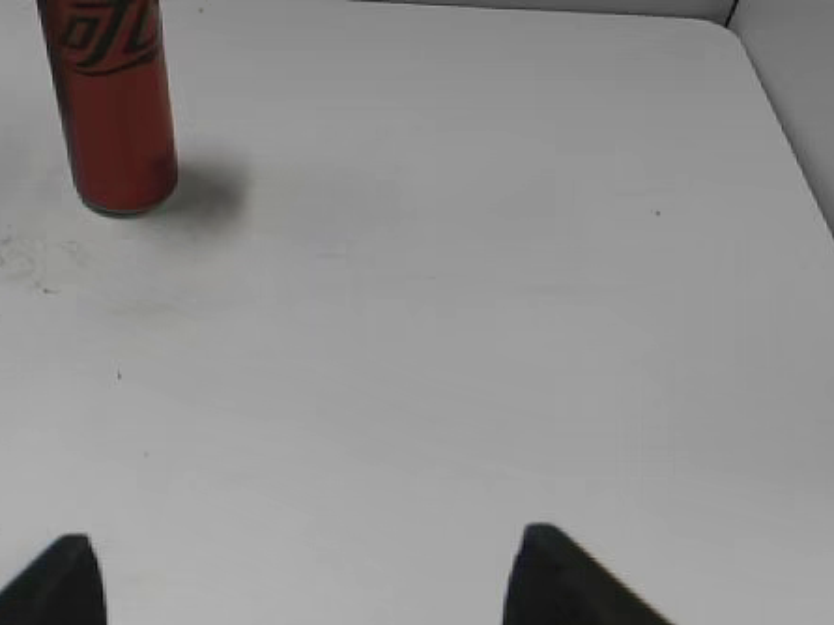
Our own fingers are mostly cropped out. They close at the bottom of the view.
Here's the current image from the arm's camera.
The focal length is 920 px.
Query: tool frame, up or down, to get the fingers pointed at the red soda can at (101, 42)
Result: Go up.
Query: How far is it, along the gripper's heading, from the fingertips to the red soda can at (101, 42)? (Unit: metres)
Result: 0.331 m more.
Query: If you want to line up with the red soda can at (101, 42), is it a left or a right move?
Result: Left, as far as I can tell.
